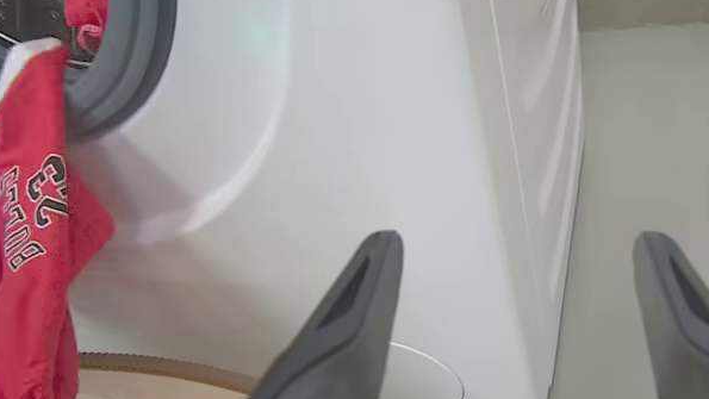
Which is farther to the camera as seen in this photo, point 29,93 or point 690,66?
point 690,66

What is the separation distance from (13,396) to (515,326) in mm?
270

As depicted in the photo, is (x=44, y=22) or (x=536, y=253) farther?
(x=44, y=22)

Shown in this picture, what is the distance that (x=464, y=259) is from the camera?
33.3 centimetres

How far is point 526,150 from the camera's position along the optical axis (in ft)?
1.18

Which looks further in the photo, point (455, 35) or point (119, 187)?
point (119, 187)

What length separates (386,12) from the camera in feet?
0.82

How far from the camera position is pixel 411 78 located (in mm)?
267

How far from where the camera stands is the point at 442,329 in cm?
38.3

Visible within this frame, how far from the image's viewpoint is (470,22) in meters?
0.26

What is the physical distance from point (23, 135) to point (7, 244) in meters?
0.06

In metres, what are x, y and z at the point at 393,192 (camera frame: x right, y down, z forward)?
(0.021, -0.004, 0.318)

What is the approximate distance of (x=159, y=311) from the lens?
48.6 cm

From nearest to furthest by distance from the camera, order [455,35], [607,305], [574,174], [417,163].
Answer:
1. [455,35]
2. [417,163]
3. [607,305]
4. [574,174]

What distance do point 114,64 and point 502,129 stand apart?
0.21 metres

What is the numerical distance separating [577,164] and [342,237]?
15.54 inches

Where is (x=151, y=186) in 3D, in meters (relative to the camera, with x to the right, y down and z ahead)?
(-0.126, -0.009, 0.414)

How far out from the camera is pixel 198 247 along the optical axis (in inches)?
16.22

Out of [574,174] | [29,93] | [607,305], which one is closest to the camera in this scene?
[29,93]

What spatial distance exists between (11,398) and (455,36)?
0.29 meters

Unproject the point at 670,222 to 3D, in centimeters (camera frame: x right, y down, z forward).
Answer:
(33.9, 2.4, 58.2)

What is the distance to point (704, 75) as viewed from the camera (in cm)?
77.2

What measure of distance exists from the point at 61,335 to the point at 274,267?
11.7cm
